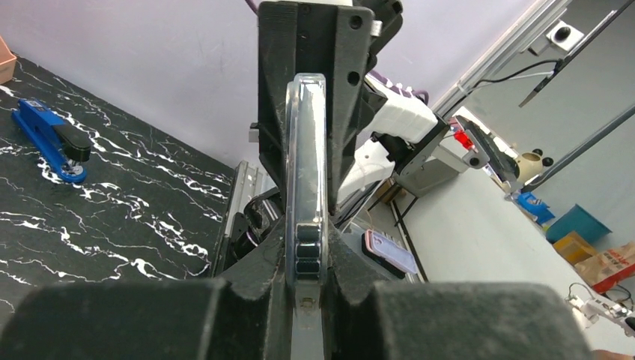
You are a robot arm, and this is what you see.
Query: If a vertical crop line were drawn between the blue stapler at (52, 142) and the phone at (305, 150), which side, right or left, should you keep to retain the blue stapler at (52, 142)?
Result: left
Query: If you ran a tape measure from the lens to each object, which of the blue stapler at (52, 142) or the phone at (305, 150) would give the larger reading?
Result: the blue stapler
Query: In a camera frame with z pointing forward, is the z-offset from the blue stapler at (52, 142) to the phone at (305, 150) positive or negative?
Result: negative
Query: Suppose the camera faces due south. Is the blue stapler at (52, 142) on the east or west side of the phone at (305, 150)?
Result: east
